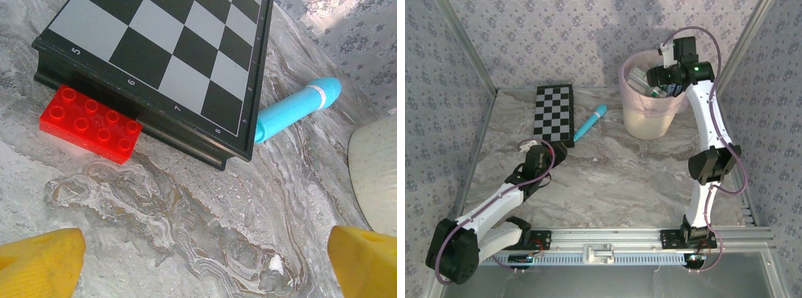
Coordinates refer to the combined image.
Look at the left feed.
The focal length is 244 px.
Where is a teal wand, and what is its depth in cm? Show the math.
Pixel: (297, 108)
Opposite edges: (288, 96), (301, 118)
Apparent size = sqrt((301 - 288)**2 + (118 - 96)**2) = 26 px
True size ~ 3.3 cm
Depth = focal length * true size / apparent size = 244 * 3.3 / 26 = 31.0 cm
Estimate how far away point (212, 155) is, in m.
0.23
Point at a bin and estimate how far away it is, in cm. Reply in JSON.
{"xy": [375, 168], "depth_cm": 35.5}
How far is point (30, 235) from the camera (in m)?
0.15
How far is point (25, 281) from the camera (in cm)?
6.6
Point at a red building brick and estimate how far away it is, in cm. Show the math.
Pixel: (90, 124)
Opposite edges: (80, 146), (101, 104)
Apparent size = sqrt((101 - 80)**2 + (146 - 104)**2) = 47 px
True size ~ 3.5 cm
Depth = focal length * true size / apparent size = 244 * 3.5 / 47 = 18.2 cm
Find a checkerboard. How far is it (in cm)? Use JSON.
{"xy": [168, 56], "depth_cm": 20.1}
